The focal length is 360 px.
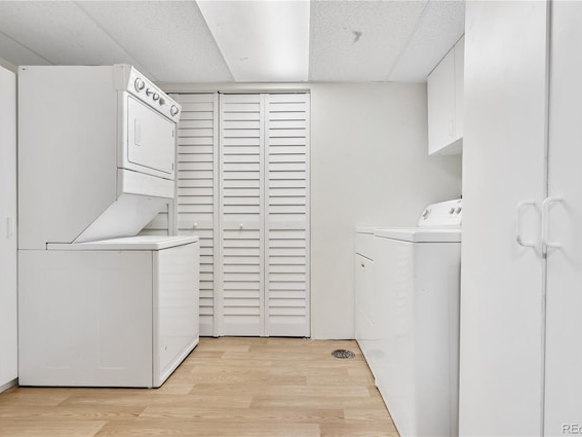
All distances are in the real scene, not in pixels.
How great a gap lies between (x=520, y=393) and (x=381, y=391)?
3.94 ft

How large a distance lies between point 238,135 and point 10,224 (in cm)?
173

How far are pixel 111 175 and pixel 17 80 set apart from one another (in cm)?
79

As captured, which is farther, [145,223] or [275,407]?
[145,223]

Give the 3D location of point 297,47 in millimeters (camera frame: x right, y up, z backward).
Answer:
(44, 1174, -2466)

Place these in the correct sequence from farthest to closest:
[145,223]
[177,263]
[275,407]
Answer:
[145,223] > [177,263] > [275,407]

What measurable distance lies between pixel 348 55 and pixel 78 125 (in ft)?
5.96

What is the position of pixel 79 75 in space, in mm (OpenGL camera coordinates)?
(-1256, 849, -2161)

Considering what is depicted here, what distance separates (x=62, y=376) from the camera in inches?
85.2

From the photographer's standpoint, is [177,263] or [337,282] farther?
[337,282]

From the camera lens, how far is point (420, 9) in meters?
1.96

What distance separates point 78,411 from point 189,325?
907 mm

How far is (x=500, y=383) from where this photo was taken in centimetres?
104

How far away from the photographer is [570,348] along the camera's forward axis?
774 millimetres

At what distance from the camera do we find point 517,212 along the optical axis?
0.94 metres

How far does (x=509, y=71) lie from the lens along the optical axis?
1.01m

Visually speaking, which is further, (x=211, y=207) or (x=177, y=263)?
(x=211, y=207)

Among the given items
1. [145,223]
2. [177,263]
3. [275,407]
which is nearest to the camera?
[275,407]

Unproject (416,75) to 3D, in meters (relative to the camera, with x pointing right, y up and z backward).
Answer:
(1.02, 1.16, -2.88)

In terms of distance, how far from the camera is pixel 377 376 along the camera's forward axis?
211 centimetres

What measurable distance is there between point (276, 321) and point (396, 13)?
7.97 feet

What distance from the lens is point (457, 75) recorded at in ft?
7.60

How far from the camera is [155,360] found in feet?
7.03
